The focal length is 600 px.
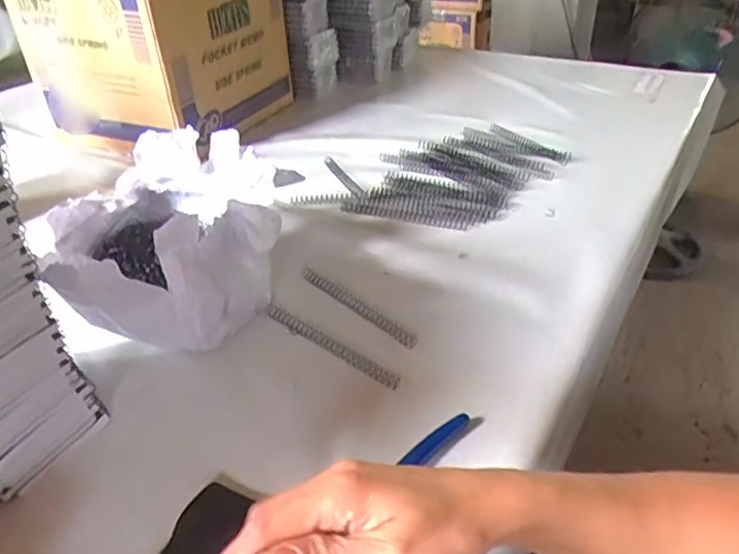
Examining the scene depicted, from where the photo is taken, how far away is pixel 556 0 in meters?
1.507

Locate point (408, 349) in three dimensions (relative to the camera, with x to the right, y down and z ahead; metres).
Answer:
(0.034, 0.064, 0.517)

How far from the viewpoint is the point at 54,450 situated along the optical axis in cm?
44.7

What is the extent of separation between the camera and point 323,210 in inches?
28.40

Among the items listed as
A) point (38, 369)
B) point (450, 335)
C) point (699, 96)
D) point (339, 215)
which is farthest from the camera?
point (699, 96)

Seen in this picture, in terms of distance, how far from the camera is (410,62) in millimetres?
1183

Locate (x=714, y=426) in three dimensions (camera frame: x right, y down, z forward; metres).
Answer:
(0.863, 0.372, 1.490)

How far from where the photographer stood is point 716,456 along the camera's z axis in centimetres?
148.4

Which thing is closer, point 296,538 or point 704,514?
point 296,538

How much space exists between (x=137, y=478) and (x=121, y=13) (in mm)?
596

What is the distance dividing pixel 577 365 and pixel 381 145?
0.490m

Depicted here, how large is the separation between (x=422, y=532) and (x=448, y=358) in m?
0.255

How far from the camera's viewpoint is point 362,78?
43.44 inches

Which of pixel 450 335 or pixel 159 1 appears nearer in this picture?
pixel 450 335

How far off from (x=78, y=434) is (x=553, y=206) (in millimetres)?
553

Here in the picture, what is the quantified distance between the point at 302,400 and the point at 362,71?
78.4 centimetres

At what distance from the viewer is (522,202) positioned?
729 mm

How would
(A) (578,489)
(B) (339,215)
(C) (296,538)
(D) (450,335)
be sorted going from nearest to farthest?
1. (C) (296,538)
2. (A) (578,489)
3. (D) (450,335)
4. (B) (339,215)

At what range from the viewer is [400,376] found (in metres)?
0.493

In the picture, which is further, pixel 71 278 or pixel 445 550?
pixel 71 278

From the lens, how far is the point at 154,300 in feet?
1.541

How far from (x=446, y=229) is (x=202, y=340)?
31.0 cm

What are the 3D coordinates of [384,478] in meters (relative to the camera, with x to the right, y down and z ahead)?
(0.007, 0.092, 0.272)
